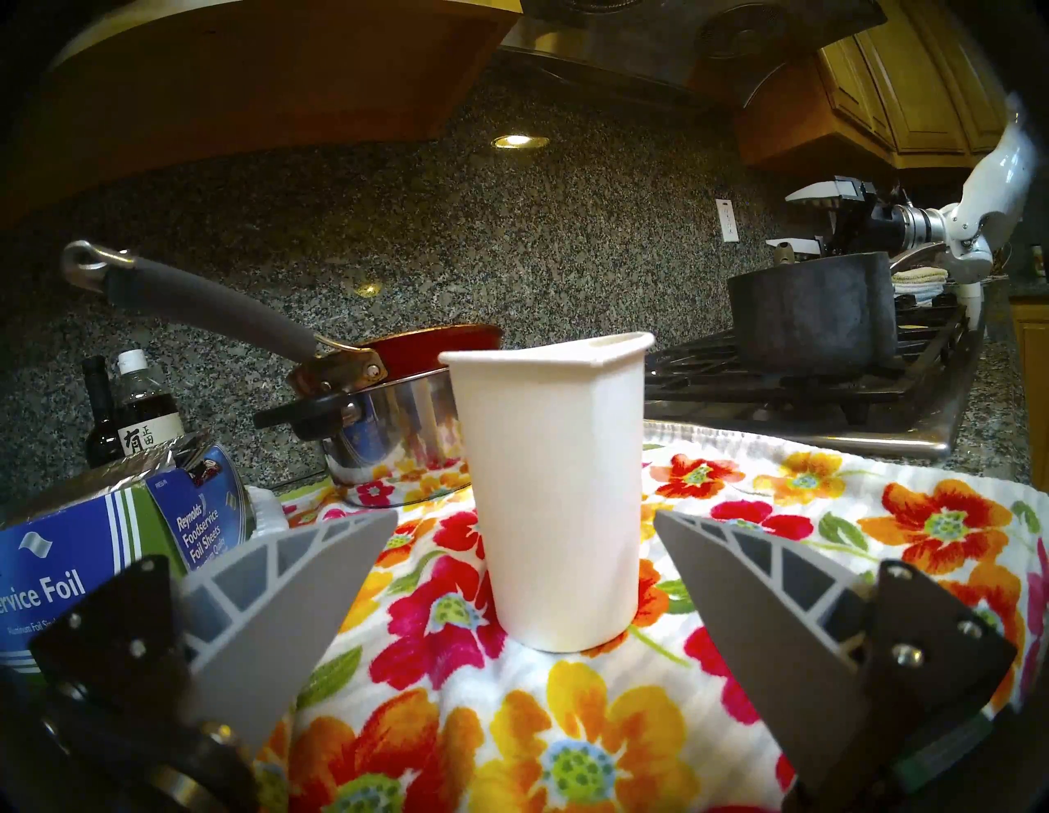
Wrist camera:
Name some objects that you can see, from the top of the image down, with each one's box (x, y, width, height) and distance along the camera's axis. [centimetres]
1. wooden cabinet: [734, 48, 160, 137]; 81.5 cm
2. black cooking pot: [728, 252, 169, 124]; 28.4 cm
3. gas stove: [645, 304, 338, 156]; 23.1 cm
4. white paper cup: [439, 333, 215, 319]; 11.2 cm
5. stainless steel pot: [321, 368, 149, 139]; 31.1 cm
6. floral cloth: [256, 423, 793, 390]; 12.9 cm

